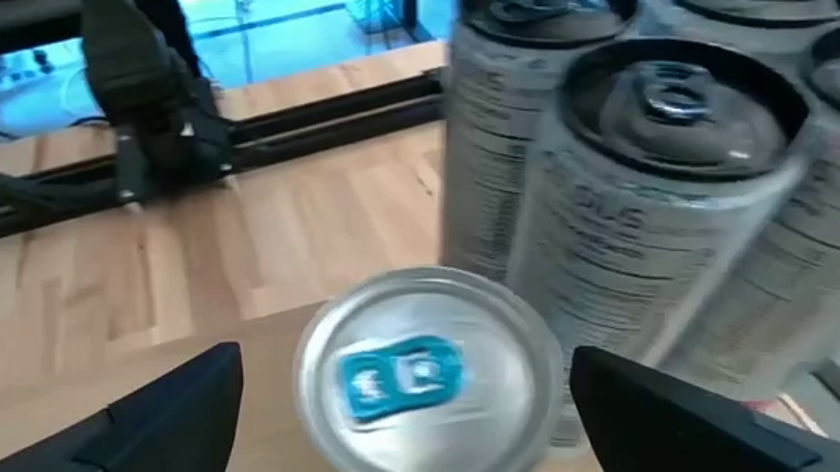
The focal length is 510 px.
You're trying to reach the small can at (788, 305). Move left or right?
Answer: right
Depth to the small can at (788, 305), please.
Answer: 14 centimeters
